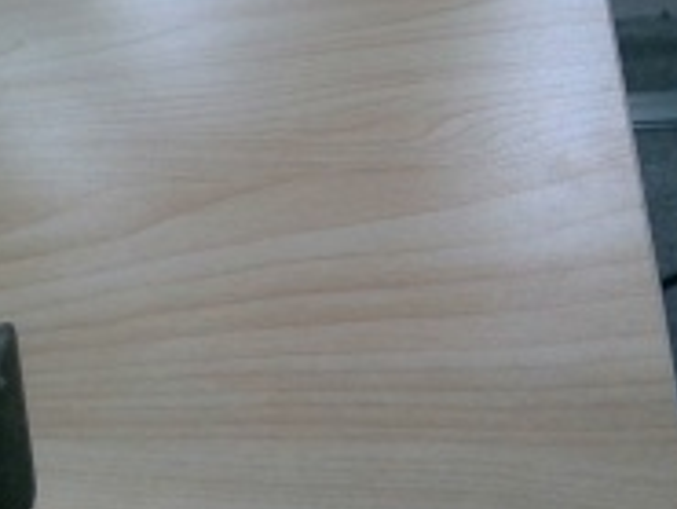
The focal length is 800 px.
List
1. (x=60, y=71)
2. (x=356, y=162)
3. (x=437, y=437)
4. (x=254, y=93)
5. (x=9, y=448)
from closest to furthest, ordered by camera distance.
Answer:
(x=9, y=448), (x=437, y=437), (x=356, y=162), (x=254, y=93), (x=60, y=71)

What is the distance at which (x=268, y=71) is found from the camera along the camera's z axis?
261 mm

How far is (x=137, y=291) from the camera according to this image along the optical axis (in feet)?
0.63

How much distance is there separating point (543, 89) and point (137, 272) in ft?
0.40

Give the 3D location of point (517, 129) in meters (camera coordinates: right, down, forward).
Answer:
(0.048, -0.033, 0.215)

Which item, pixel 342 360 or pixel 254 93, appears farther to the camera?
pixel 254 93

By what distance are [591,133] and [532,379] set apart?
0.08 m

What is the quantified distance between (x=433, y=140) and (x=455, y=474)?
104 mm

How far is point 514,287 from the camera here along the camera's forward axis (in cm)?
17.2

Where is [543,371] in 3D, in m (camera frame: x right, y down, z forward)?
(0.040, 0.023, 0.154)

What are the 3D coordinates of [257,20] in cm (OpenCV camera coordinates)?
(-2.9, -8.3, 28.9)

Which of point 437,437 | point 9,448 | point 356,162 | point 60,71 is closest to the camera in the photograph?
point 9,448

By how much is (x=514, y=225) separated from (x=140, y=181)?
0.11 m

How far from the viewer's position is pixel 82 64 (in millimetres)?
288

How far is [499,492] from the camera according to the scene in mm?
136

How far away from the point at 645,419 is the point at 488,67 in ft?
0.42

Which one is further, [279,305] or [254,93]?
[254,93]

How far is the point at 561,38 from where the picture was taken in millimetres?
245

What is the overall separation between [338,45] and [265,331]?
125 mm

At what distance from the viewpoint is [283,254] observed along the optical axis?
19.4cm

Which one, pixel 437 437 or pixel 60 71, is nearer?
pixel 437 437

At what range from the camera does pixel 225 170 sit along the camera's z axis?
22.4 centimetres

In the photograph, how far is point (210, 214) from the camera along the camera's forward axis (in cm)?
21.0
